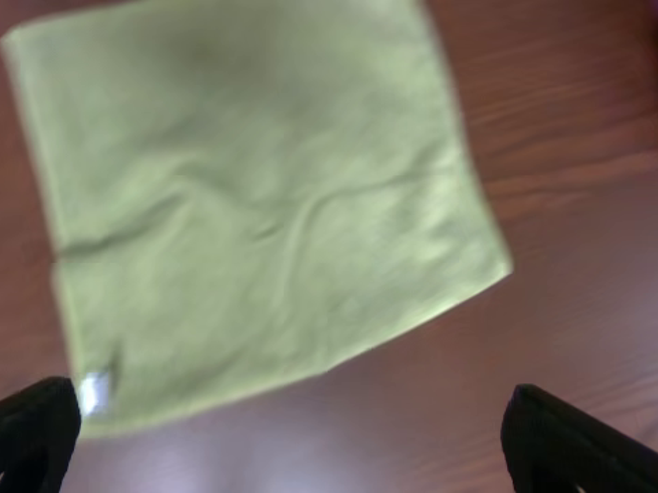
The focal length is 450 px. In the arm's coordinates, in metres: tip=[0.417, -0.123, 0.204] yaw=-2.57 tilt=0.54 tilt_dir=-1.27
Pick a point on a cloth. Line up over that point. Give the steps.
Cloth: at (273, 228)
Going straight down, the gripper lands at: (235, 315)
Offset right in the picture ≈ 0.025 m
Offset up in the picture ≈ 0.061 m
Picture right, in the arm's axes = (cos(yaw), sin(yaw)) = (cos(-2.57), sin(-2.57)) = (-0.841, -0.541)
Picture up, in the arm's axes = (-sin(yaw), cos(yaw)) = (0.541, -0.841)
Move = offset right × picture right + offset up × picture up = 0.025 × (-0.841, -0.541) + 0.061 × (0.541, -0.841) = (0.012, -0.065) m
New position = tip + move = (0.417, -0.123) + (0.012, -0.065) = (0.429, -0.188) m
Length of the move = √(0.012² + (-0.065)²) = 0.066 m
Lined up before the move (within 0.02 m)? 0.066 ≥ 0.02, so no
